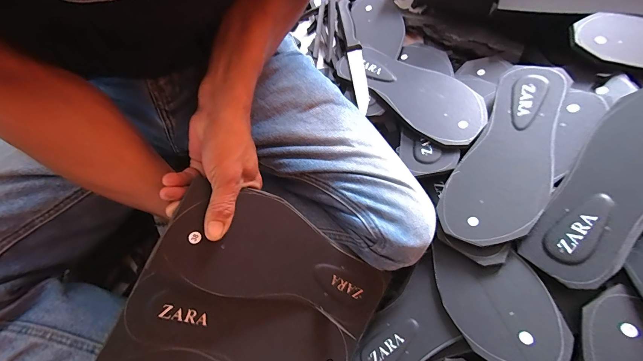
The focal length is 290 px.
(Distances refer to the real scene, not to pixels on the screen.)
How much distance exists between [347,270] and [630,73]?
0.413 metres

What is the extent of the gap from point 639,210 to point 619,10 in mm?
295

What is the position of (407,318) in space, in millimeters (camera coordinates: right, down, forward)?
(105, 168, 356)

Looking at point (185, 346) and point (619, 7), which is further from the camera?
point (619, 7)

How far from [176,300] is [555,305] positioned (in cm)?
37.8

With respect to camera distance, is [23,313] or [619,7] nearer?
[23,313]

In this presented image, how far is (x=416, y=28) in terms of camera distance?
0.528 meters

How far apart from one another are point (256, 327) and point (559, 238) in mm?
333

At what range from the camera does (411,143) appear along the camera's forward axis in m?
0.420

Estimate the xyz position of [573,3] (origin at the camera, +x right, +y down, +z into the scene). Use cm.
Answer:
(34.8, -24.4, 40.4)

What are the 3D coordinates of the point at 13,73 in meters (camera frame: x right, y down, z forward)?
(-0.240, -0.083, 0.228)

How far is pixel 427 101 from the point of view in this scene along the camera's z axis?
0.428m

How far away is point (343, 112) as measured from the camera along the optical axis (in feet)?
1.217

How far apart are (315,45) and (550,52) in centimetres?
37.0

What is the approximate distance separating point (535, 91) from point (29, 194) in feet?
1.988

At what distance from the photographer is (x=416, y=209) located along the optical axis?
323 mm

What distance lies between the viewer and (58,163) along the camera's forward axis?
0.832 ft

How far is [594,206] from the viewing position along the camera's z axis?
0.302m

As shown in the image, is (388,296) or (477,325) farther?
(388,296)

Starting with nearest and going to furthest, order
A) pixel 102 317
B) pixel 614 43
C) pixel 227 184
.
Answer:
pixel 227 184 < pixel 102 317 < pixel 614 43

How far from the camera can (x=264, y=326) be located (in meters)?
0.315

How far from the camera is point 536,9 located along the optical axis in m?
0.422

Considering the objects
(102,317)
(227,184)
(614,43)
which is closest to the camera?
(227,184)
